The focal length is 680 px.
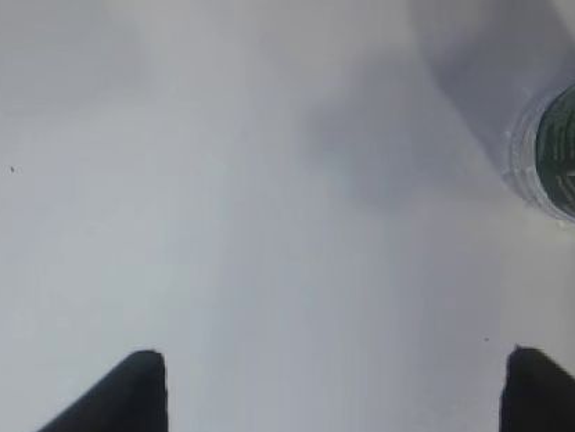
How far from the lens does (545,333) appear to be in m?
0.285

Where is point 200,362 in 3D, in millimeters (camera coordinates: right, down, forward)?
(-34, 57, 270)

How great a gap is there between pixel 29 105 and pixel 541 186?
0.194 m

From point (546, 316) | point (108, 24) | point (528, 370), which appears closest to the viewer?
point (528, 370)

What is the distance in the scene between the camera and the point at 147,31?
264 millimetres

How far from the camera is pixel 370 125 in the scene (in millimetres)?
274

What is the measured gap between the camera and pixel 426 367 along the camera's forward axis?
280 millimetres

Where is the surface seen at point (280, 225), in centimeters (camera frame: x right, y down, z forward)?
(-0.3, 0.4, 27.1)

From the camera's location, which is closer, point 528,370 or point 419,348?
point 528,370

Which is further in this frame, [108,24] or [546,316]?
[546,316]

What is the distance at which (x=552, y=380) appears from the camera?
10.2 centimetres

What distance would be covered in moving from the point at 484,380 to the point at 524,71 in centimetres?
13.0

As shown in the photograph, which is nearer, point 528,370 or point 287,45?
point 528,370

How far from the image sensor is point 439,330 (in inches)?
11.03

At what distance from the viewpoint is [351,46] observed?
0.892ft

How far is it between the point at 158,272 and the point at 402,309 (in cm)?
9.9

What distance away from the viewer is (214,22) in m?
0.266

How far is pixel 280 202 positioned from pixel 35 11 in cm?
11.5

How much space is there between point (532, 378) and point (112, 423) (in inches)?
2.43

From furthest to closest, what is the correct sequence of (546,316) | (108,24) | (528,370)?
(546,316)
(108,24)
(528,370)

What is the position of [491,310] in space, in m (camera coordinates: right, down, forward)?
(0.085, 0.040, 0.282)

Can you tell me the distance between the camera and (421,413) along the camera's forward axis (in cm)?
28.1

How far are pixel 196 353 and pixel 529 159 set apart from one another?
149mm
